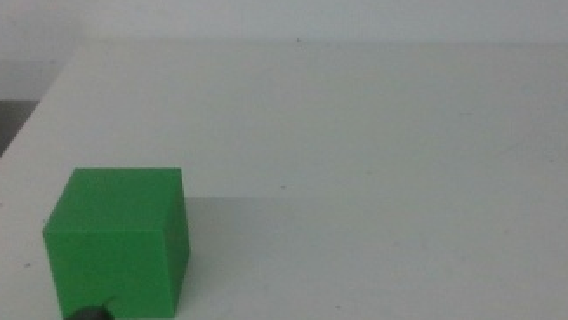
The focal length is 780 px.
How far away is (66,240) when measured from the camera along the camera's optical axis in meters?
0.347

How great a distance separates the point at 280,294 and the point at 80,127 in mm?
220

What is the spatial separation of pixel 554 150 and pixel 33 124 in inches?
13.50

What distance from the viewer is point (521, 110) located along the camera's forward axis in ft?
1.730

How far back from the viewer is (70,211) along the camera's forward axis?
357 millimetres

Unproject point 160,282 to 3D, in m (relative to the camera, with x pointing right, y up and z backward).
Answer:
(-0.055, -0.055, -0.361)

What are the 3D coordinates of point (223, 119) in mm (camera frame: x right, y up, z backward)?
(-41, 28, -537)

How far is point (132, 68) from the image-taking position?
0.609 meters

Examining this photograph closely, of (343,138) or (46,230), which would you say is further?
(343,138)

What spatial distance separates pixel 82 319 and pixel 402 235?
1.053 feet

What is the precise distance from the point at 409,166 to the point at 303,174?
6.5 centimetres

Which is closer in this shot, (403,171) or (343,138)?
(403,171)

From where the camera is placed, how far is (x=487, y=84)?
1.845 feet

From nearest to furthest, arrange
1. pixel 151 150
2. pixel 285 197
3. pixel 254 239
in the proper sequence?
pixel 254 239 → pixel 285 197 → pixel 151 150

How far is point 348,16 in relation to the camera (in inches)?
24.78

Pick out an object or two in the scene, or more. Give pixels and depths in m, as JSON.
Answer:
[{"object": "green cube", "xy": [118, 242], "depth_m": 0.347}]

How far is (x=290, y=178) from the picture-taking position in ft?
1.550

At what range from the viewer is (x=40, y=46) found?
2.189 ft
